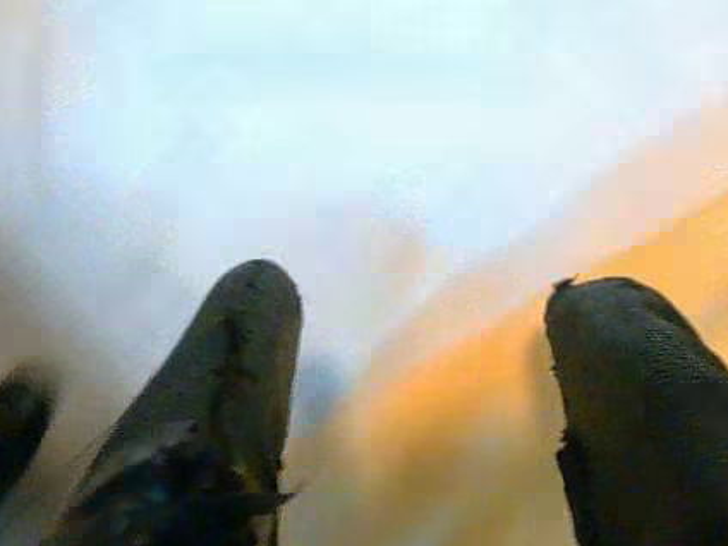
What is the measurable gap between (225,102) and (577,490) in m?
0.12

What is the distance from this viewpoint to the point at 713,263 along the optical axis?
14.5 centimetres

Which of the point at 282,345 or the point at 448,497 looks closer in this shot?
the point at 282,345

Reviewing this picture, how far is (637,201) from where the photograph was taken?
6.10 inches

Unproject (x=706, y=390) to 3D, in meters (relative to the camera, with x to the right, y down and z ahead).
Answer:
(0.034, 0.012, 0.070)

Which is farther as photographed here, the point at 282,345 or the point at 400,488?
the point at 400,488

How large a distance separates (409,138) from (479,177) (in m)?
0.02

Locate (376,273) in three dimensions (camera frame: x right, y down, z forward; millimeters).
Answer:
(3, 0, 156)

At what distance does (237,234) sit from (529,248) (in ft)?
0.22

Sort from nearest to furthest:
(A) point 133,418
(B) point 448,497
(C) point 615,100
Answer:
(A) point 133,418 < (B) point 448,497 < (C) point 615,100

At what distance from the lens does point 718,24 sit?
0.550ft

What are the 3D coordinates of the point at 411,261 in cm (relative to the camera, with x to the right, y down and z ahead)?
(1.0, -0.3, 15.6)

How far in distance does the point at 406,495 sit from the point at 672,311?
69mm

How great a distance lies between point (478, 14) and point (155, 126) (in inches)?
3.35

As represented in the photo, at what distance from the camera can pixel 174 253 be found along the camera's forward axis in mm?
165

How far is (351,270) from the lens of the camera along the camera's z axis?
0.16 m

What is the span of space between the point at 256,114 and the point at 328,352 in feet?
0.20

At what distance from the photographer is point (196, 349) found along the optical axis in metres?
0.08

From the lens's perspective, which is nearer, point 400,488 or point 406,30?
point 400,488

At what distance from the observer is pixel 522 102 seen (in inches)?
6.50

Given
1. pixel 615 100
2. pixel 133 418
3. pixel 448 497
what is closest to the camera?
pixel 133 418

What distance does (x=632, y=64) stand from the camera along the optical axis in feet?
0.55

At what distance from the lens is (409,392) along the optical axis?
14.7 centimetres
